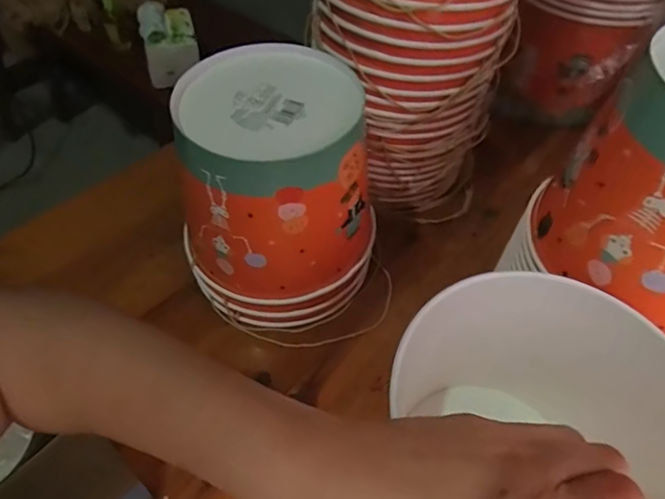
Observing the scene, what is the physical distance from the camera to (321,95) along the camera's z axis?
0.349 meters

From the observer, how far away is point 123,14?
1082 mm

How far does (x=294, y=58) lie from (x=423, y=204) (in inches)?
8.37

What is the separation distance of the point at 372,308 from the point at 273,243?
132 mm

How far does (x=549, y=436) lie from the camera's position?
21.2cm

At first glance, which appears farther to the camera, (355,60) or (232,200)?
(355,60)

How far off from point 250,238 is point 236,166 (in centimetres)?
6.3

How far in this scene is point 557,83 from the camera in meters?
0.558

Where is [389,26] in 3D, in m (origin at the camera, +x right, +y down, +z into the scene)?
(0.042, -0.164, 0.368)

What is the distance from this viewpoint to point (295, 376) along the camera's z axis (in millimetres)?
401

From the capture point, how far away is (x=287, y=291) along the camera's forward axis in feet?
1.285

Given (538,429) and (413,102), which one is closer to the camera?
(538,429)

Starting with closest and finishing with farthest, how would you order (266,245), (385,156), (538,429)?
(538,429) < (266,245) < (385,156)

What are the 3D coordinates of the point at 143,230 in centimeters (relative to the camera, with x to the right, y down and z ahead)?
(-17.2, -1.7, 45.5)

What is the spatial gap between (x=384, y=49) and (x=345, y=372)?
257mm

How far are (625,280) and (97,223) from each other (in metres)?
0.442

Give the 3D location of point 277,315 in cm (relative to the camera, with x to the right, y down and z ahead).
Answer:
(-4.6, 5.5, 41.1)

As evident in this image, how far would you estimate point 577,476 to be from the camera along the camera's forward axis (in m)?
0.190

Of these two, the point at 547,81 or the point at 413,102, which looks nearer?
the point at 413,102

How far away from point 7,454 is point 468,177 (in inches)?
24.13

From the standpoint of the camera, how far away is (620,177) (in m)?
0.275

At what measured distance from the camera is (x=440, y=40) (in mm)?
371

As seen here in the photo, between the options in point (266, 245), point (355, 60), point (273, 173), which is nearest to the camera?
point (273, 173)
